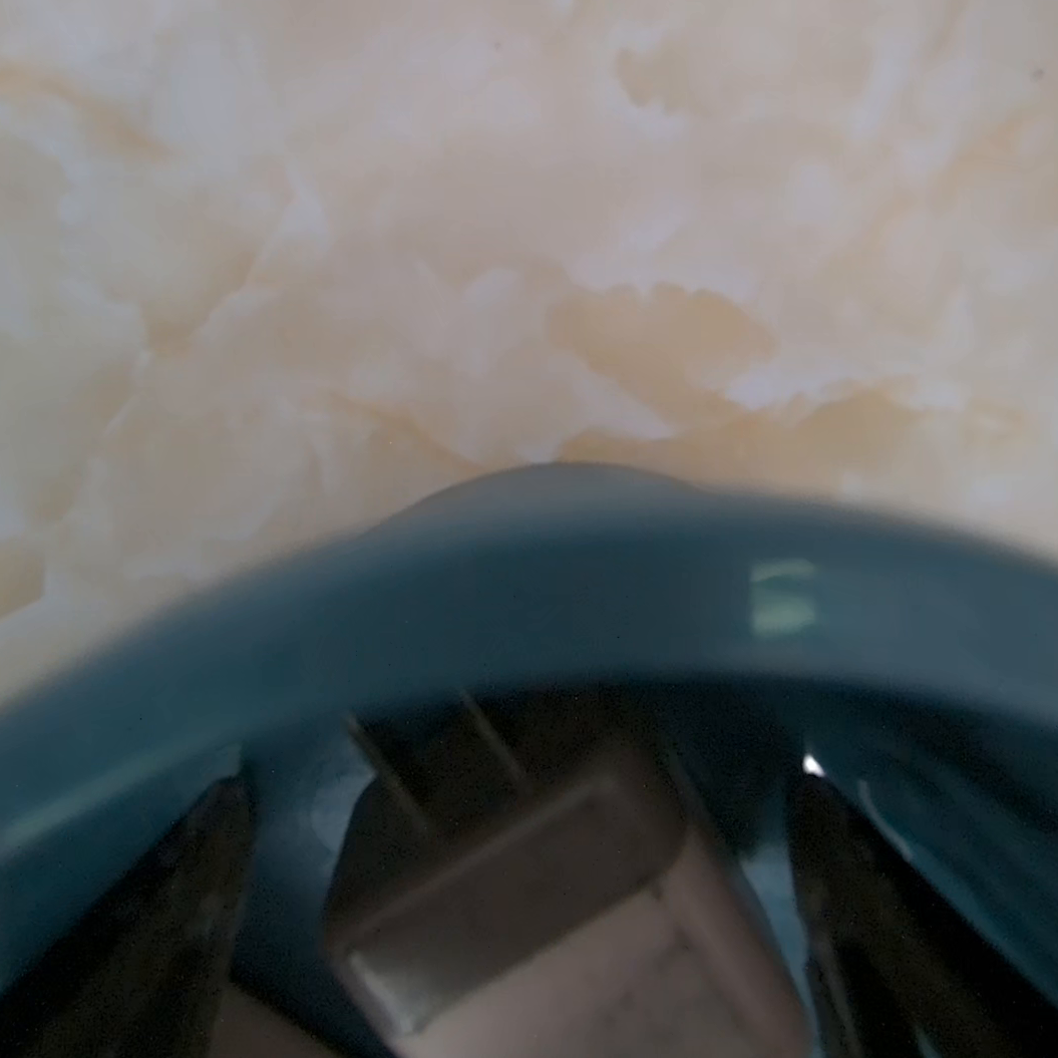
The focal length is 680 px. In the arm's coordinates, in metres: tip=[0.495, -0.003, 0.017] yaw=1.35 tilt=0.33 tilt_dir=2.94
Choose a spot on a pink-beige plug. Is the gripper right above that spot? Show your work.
Pink-beige plug: pixel (547, 908)
Spot straight below the gripper: (529, 840)
Gap right in the picture ≈ 0.001 m
Gap up in the picture ≈ 0.012 m (measured parallel to the ground, though from here the point appears below the landing spot)
Picture right, in the arm's axes = (cos(yaw), sin(yaw)) = (cos(1.35), sin(1.35)) = (0.219, 0.976)
Picture up, in the arm's axes = (-sin(yaw), cos(yaw)) = (-0.976, 0.219)
Move = gap right × picture right + gap up × picture up = 0.001 × (0.219, 0.976) + 0.012 × (-0.976, 0.219) = (-0.011, 0.004) m
New position = tip + move = (0.495, -0.003) + (-0.011, 0.004) = (0.484, 0.001) m
Length of the move = √((-0.011)² + 0.004²) = 0.012 m
Lined up (within 0.02 m)? 0.012 < 0.02, so yes
